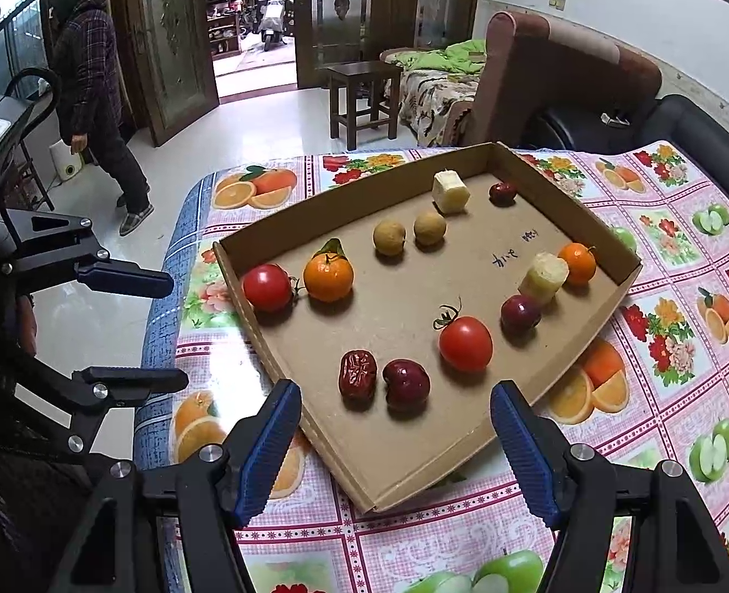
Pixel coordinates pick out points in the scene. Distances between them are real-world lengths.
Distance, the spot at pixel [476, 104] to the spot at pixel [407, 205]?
Best guess: 1.293 meters.
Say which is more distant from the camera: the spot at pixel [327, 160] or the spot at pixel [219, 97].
The spot at pixel [219, 97] lies farther out.
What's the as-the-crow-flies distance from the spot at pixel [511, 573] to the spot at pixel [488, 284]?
Best guess: 0.209 meters.
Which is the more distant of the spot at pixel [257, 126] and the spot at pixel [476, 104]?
The spot at pixel [257, 126] is farther.
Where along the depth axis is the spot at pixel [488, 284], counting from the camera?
Around 0.252 meters.
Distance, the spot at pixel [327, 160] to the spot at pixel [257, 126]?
approx 2.216 meters
